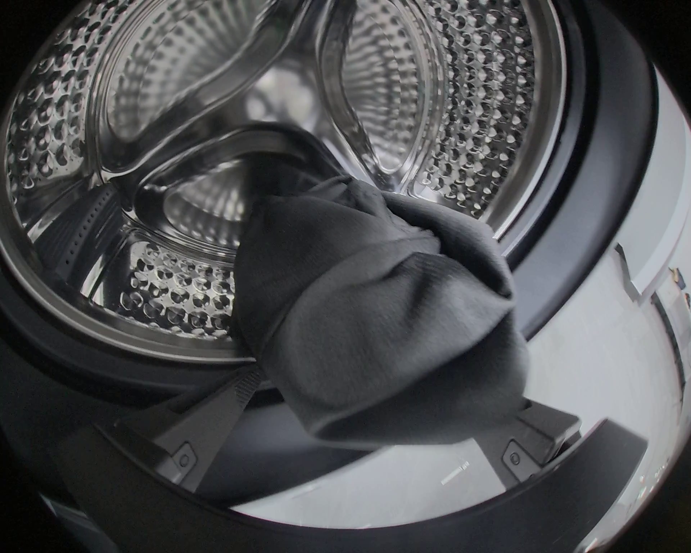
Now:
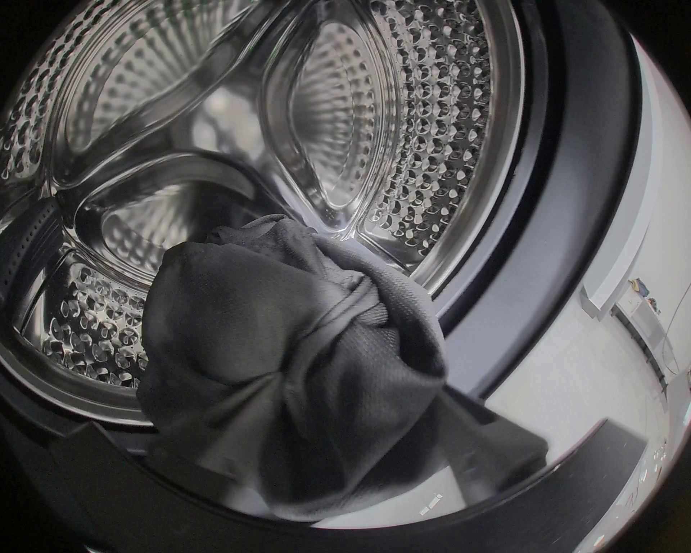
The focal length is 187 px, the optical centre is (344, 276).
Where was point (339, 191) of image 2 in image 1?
[389, 156]
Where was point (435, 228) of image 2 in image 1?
[487, 190]
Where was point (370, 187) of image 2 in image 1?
[419, 150]
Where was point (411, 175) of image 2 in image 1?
[461, 138]
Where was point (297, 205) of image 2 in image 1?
[350, 170]
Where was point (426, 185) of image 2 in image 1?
[476, 148]
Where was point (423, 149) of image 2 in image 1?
[471, 113]
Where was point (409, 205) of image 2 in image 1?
[460, 168]
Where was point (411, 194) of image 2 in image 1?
[462, 157]
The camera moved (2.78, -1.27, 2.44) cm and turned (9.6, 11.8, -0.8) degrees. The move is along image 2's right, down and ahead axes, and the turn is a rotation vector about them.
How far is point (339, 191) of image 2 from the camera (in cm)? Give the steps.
Match in image 1: (389, 156)
Lens distortion: too large to triangulate
Estimated depth: about 31.1 cm
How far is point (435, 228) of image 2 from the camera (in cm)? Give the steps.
Match in image 1: (487, 190)
Lens distortion: too large to triangulate
Estimated depth: about 24.2 cm
